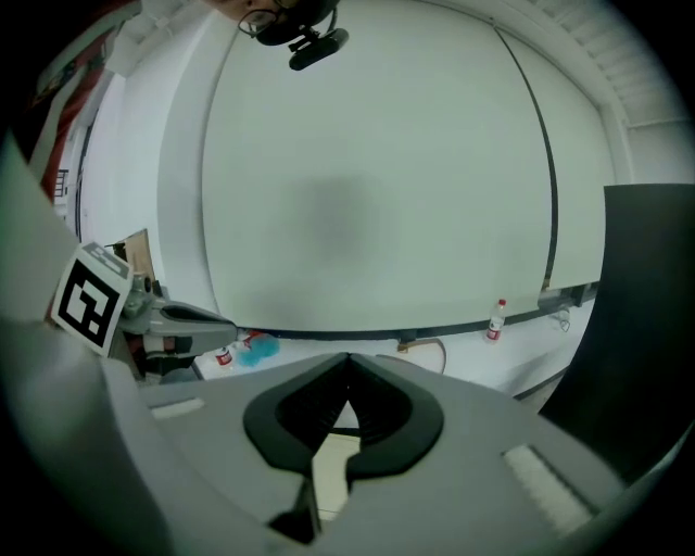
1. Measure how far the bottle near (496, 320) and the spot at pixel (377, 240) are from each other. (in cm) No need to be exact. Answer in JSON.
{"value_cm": 67}
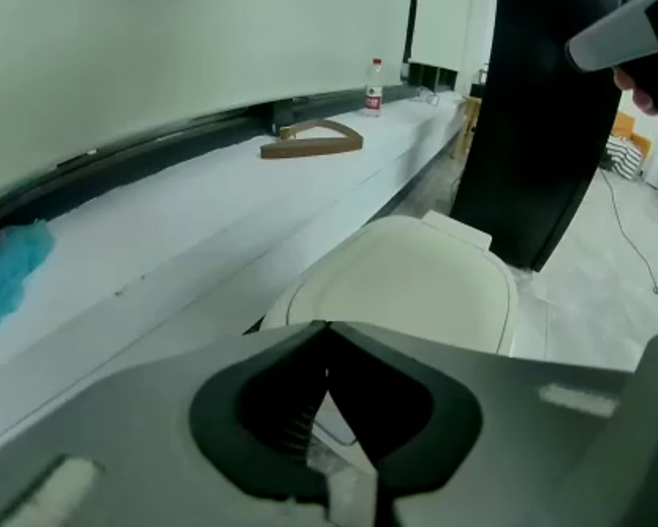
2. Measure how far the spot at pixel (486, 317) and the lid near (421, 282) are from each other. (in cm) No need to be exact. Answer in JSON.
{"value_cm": 8}
